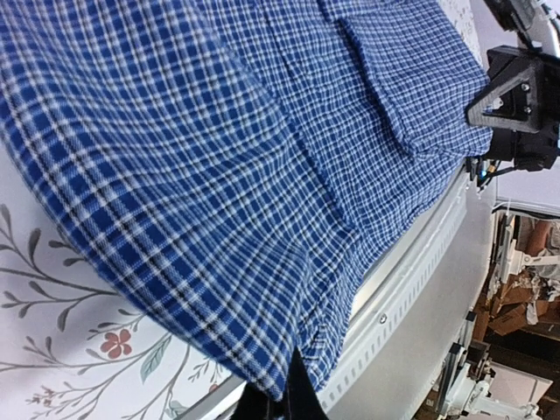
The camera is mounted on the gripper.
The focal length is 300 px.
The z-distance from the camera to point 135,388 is 12.0cm.
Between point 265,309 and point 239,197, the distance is 5.0cm.
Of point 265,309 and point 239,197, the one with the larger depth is point 239,197.
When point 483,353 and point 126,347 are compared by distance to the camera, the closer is point 126,347.
